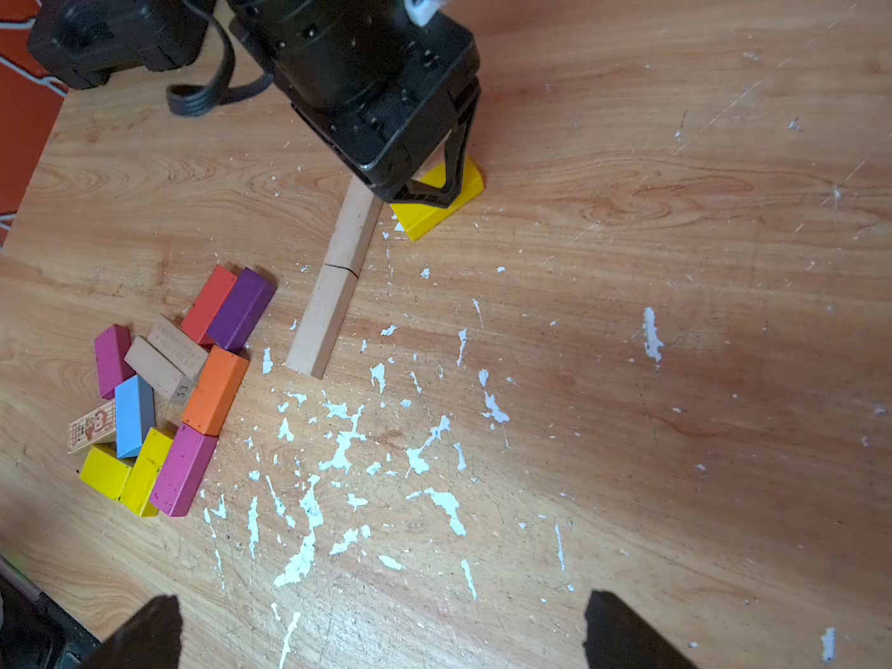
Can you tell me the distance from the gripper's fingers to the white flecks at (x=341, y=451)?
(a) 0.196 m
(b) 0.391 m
a
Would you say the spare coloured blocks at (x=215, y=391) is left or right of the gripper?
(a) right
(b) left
b
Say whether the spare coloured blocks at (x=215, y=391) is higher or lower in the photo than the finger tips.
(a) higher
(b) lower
a
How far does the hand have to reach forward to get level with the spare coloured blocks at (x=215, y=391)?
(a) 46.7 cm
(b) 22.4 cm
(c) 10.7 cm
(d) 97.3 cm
b
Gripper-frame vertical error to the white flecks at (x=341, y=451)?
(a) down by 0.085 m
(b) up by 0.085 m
a
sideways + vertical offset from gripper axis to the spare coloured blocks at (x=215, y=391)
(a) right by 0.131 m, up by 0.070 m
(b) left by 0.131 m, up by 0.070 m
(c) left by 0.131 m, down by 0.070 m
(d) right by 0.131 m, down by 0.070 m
c
